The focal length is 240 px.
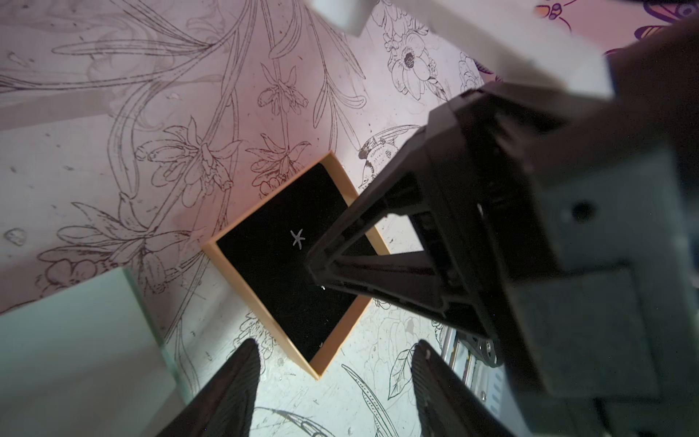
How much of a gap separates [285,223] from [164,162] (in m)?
0.069

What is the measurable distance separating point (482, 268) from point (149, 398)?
0.390 feet

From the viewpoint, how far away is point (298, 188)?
0.484ft

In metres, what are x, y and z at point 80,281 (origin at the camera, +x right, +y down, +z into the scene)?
(-0.110, 0.027, 0.105)

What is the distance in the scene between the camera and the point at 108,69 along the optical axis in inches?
4.71

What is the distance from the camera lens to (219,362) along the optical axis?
0.132 meters

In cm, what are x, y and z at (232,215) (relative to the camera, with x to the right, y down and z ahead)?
(-6.2, 0.0, 14.5)

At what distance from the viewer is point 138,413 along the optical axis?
8.4cm

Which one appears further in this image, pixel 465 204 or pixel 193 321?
pixel 193 321

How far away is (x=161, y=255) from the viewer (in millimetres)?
123

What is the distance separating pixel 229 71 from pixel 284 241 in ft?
0.352

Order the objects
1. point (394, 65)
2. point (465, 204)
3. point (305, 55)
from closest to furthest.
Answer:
1. point (465, 204)
2. point (305, 55)
3. point (394, 65)

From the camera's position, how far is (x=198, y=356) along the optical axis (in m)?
0.126

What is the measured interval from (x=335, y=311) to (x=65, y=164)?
5.90 inches

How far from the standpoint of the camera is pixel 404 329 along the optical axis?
0.218 meters

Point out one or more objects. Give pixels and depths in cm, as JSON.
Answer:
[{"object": "mint sleeve", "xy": [75, 341], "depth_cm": 7.8}]

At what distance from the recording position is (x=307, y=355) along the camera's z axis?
13.9 cm

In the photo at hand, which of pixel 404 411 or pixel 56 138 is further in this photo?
pixel 404 411
